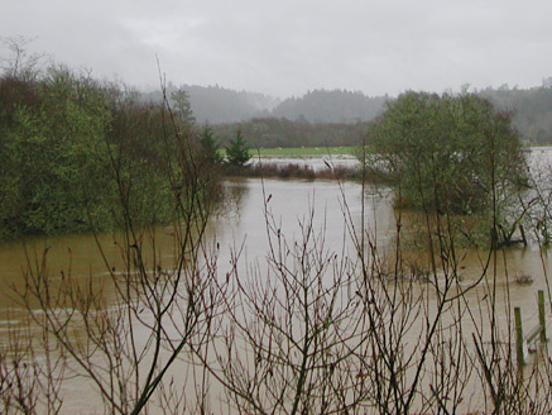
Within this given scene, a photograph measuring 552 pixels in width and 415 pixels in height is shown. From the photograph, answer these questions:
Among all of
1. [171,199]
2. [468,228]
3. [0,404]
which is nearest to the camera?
[0,404]

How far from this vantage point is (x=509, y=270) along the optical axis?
873 inches

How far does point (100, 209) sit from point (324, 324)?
81.2 ft

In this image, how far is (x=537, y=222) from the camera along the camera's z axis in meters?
26.0

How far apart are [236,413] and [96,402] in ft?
9.09

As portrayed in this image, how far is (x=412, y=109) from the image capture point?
127 feet

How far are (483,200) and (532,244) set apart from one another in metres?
2.84

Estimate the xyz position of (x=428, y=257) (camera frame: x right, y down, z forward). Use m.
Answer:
(4.94, 1.61, 20.73)

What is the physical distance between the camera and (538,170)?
26.3 metres

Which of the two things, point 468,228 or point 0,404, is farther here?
point 468,228

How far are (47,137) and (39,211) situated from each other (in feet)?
11.0

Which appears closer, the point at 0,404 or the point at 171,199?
the point at 0,404

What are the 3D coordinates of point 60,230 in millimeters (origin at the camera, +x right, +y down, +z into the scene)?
(-9674, 1047, 29022)

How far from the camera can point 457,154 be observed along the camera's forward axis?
35.7m

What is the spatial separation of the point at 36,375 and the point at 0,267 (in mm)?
19951

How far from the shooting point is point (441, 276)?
71.6 feet

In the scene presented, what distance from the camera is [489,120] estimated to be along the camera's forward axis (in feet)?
118

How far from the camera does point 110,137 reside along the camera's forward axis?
3084 centimetres

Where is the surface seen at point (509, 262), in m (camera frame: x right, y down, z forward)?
(8.68, 2.04, 23.78)

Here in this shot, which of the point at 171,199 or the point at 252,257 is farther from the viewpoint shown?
the point at 171,199

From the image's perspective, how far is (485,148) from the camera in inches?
1213

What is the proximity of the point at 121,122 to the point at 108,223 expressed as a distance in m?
6.97

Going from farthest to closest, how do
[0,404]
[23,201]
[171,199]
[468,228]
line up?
1. [171,199]
2. [23,201]
3. [468,228]
4. [0,404]
